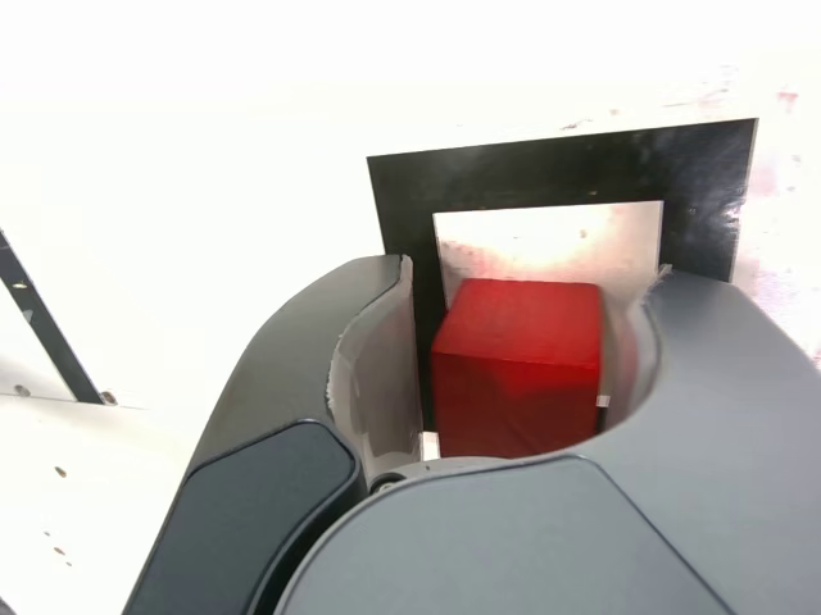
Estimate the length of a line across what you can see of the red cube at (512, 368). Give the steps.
Real size ≈ 3.9 cm
Edges: (432, 366), (599, 371)
Apparent size = sqrt((599 - 432)^2 + (371 - 366)^2) = 167 px
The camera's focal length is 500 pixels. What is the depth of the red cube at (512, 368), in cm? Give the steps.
Depth = focal length * real size / apparent size = 500 * 3.9 / 167 = 11.7 cm
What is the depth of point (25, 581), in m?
0.435
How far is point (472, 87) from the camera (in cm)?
12.7
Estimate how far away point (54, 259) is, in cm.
20.8
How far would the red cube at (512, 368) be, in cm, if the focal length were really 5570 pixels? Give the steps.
Depth = focal length * real size / apparent size = 5570 * 3.9 / 167 = 130.1 cm
